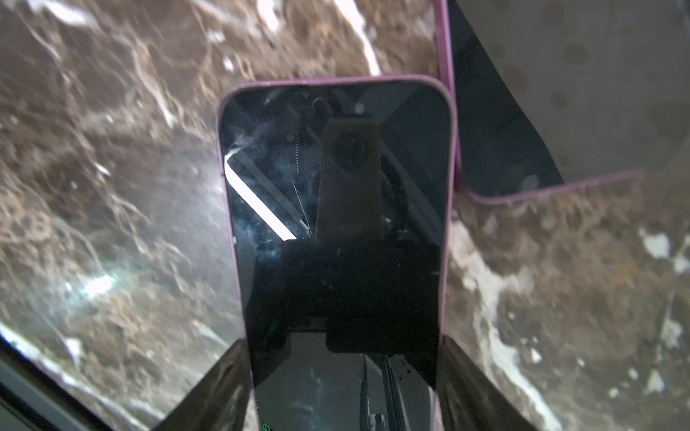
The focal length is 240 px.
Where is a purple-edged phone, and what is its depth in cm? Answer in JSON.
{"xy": [355, 259], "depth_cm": 8.3}
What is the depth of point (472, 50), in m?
0.073
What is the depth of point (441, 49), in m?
0.075
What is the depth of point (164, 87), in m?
0.078
